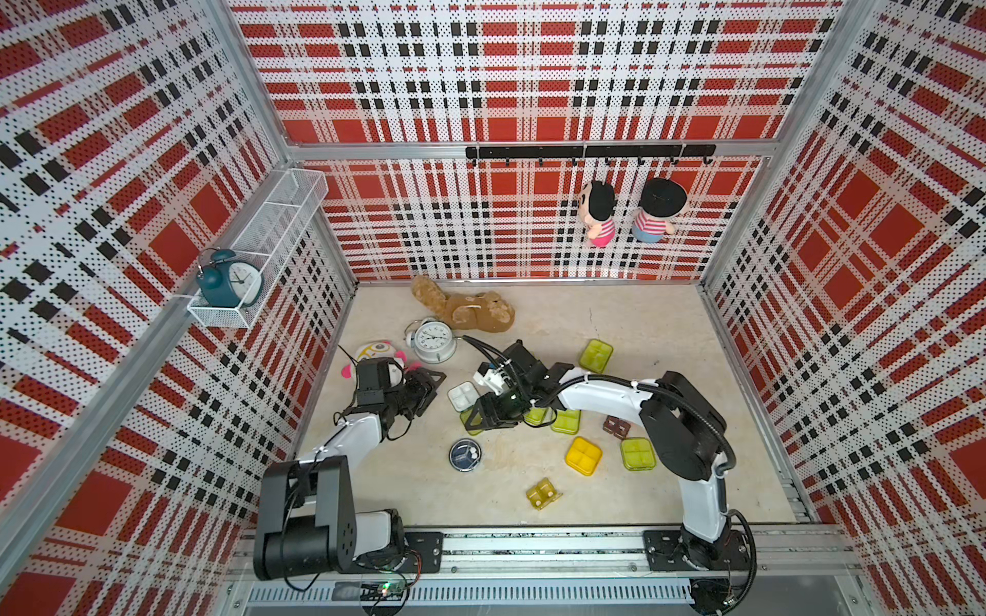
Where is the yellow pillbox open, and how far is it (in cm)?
(583, 457), 86.5 cm
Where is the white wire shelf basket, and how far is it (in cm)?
(269, 239), 80.5 cm
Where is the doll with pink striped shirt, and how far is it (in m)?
(596, 199), 0.970 m
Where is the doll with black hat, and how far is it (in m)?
(661, 198), 0.945 m
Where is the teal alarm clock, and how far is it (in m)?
(224, 281), 0.624 m
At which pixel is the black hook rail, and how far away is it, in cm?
(573, 152), 89.6 cm
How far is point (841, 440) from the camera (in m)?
0.771
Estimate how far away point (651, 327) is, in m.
1.122
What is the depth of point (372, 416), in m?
0.638
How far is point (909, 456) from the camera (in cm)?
64.0
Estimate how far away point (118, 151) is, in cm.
54.5
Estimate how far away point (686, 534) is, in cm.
66.4
